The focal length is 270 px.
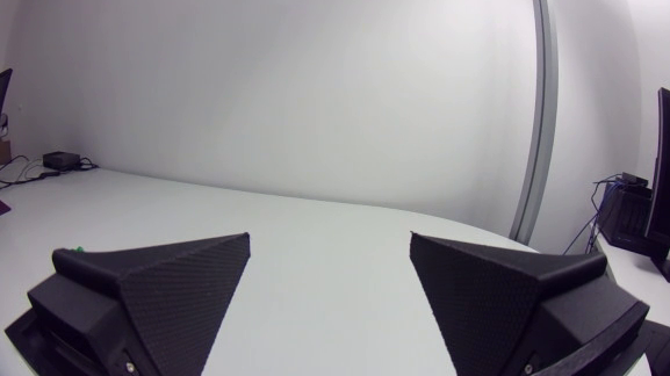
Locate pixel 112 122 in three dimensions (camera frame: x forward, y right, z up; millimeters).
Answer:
(734, -870, 239)

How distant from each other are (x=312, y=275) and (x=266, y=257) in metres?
0.093

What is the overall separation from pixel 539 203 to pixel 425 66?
512mm

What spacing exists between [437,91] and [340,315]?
0.674 m

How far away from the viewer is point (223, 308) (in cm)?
8.7

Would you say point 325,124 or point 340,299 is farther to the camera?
point 325,124

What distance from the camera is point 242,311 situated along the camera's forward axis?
0.986 ft

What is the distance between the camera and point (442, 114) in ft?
2.414

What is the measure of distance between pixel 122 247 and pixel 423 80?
2.801 feet

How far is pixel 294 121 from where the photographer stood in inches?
29.33

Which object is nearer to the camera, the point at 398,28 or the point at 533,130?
the point at 533,130

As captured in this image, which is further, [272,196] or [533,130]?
[272,196]

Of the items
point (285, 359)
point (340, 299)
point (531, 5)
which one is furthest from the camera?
point (531, 5)

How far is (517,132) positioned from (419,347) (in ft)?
2.649

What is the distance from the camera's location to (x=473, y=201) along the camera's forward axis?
81.3cm

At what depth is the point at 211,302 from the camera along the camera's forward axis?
0.079 metres

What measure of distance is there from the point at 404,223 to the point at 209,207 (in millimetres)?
506

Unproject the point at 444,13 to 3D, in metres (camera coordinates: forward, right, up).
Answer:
(0.642, 0.344, 0.539)

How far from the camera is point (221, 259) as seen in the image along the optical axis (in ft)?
0.282

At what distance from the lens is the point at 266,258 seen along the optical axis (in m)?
0.439

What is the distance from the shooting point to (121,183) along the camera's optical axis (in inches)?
26.23

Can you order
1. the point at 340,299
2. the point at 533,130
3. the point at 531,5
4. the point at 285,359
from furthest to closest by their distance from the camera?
the point at 531,5
the point at 533,130
the point at 340,299
the point at 285,359

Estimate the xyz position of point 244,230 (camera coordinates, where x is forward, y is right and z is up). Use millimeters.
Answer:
(531, -190, -91)
